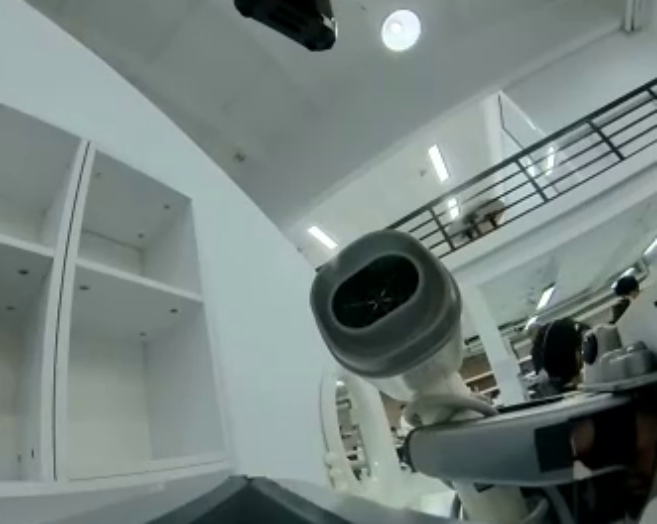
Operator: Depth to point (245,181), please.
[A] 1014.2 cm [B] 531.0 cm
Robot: B
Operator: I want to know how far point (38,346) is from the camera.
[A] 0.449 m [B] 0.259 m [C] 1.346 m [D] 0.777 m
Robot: B
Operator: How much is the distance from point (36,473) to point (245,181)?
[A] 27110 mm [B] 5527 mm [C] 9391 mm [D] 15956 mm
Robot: B
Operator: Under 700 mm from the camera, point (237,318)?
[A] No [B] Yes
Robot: A
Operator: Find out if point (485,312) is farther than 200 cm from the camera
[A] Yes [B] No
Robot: A
